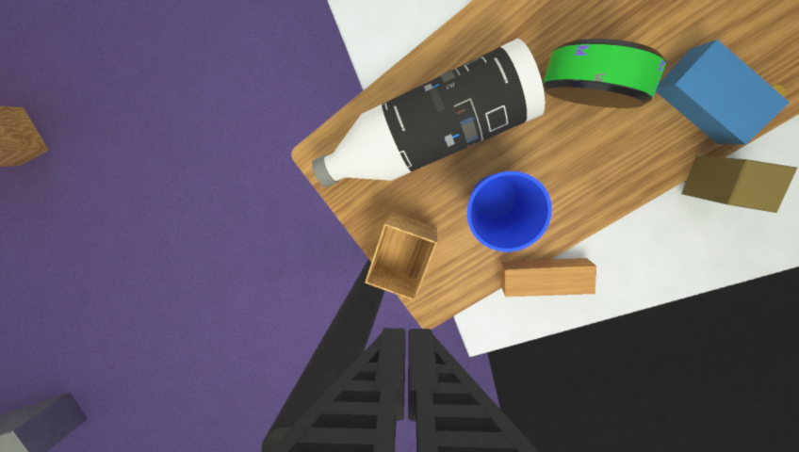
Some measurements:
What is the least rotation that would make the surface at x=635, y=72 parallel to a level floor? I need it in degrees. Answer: 11
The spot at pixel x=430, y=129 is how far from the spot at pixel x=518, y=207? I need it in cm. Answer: 12.9
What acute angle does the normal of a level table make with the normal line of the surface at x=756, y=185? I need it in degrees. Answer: 0
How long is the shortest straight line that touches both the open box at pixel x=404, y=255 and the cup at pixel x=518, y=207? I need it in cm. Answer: 3.6
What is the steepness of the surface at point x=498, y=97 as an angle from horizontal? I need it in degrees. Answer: 9
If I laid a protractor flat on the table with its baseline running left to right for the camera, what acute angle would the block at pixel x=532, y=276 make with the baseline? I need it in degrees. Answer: 5
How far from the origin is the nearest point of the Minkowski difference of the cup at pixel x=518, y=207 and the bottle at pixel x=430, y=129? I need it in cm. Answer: 3.2
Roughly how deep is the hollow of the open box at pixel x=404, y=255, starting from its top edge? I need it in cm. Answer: 5.4
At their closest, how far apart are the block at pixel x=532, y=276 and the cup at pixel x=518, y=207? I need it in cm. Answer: 4.4
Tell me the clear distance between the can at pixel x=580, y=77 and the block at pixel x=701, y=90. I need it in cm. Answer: 2.5
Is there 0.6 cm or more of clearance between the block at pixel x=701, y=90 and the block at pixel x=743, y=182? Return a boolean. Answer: True
